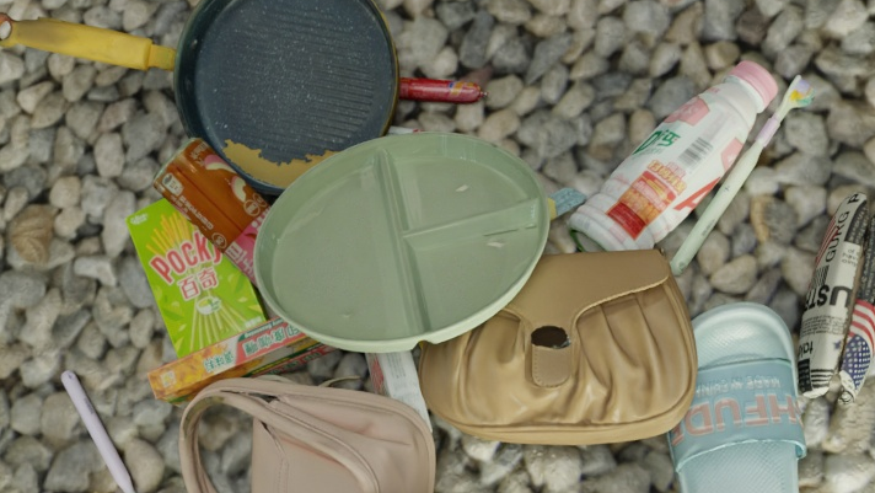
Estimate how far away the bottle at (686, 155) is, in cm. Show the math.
Edges: (591, 251), (771, 73)
True span across the view: about 20.3 cm
Span in the image = sqrt((771 - 591)^2 + (251 - 73)^2) = 253 px
Focal length: about 1130 px
Depth = focal length * true span / span in the image = 1130 * 20.3 / 253 = 90.7 cm
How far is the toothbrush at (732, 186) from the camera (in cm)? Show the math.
Edges: (808, 82), (673, 273)
True span across the view: about 19.0 cm
Span in the image = sqrt((808 - 673)^2 + (273 - 82)^2) = 234 px
Depth = focal length * true span / span in the image = 1130 * 19.0 / 234 = 91.8 cm
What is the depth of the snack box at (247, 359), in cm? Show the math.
Edges: (153, 394), (304, 334)
True span across the view: about 13.5 cm
Span in the image = sqrt((304 - 153)^2 + (394 - 334)^2) = 162 px
Depth = focal length * true span / span in the image = 1130 * 13.5 / 162 = 94.2 cm
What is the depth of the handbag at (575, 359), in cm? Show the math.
Edges: (419, 355), (696, 355)
True span across the view: about 20.8 cm
Span in the image = 696 - 419 = 277 px
Depth = focal length * true span / span in the image = 1130 * 20.8 / 277 = 84.9 cm
